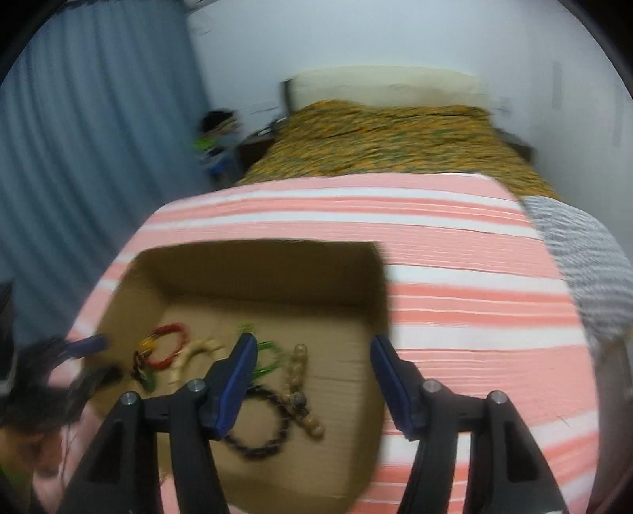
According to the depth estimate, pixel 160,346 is twenty-six centimetres from the camera.
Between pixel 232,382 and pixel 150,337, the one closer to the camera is pixel 232,382.
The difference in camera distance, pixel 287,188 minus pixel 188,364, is twenty-four centimetres.
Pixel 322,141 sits one hundred fifty-four centimetres from the camera.
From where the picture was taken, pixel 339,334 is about twenty-four centimetres away.
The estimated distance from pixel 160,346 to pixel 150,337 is two centimetres.
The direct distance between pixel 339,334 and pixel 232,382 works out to seventeen centimetres.
